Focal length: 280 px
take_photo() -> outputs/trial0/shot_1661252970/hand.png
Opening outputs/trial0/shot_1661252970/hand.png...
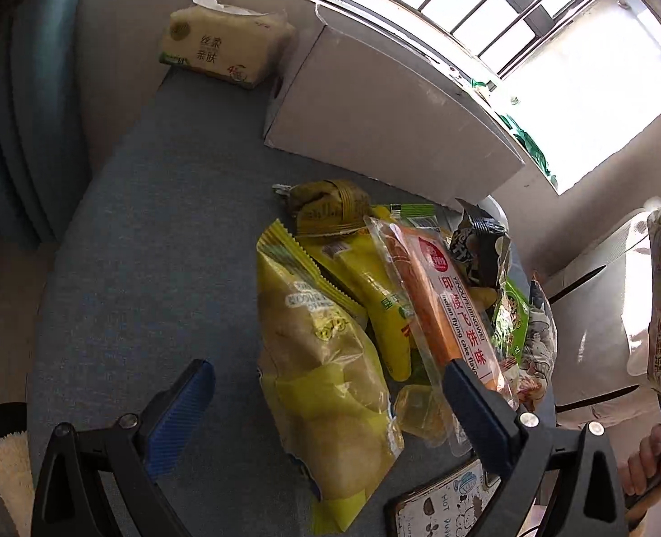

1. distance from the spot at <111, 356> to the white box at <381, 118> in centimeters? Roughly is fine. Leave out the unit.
25
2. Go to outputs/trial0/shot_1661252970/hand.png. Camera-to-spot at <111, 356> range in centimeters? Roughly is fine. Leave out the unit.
10
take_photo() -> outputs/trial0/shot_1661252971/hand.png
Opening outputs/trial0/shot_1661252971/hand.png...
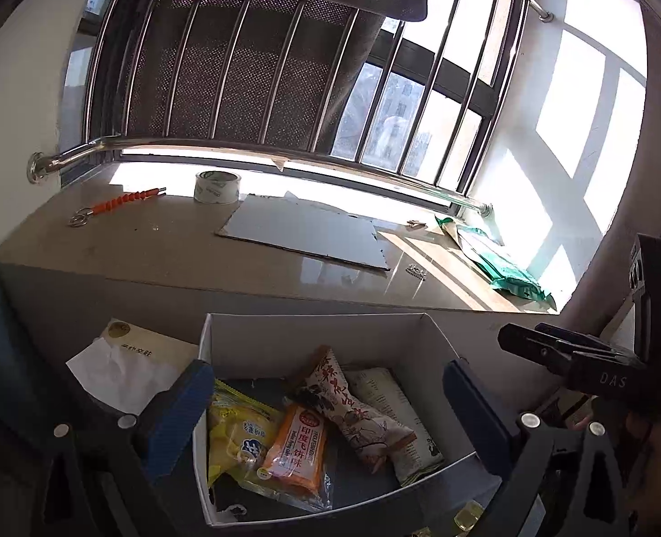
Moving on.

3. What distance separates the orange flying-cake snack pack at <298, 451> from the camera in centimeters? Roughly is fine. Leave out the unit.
24
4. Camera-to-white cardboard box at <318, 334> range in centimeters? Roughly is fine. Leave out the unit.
33
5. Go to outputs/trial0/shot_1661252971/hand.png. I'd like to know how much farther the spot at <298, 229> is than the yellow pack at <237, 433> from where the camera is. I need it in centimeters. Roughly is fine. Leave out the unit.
27
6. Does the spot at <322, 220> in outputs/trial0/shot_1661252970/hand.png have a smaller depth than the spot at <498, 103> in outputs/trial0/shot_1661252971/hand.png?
Yes.
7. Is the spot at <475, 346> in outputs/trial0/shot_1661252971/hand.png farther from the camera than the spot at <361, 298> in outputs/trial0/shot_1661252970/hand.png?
Yes.
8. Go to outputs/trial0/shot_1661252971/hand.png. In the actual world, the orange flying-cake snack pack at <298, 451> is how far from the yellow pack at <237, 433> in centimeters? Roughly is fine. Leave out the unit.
6
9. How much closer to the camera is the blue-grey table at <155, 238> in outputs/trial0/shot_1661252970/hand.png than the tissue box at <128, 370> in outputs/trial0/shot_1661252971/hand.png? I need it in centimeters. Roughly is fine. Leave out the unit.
7
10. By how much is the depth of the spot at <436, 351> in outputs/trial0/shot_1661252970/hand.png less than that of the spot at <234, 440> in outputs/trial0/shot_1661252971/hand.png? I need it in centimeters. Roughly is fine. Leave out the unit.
7
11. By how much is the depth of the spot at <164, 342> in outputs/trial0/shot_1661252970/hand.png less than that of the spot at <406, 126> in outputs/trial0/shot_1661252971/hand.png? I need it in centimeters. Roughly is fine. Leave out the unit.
55
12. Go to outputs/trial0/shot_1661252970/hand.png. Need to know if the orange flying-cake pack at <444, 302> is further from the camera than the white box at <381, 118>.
No.
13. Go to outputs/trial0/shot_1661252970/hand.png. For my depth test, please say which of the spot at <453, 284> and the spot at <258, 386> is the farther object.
spot at <453, 284>
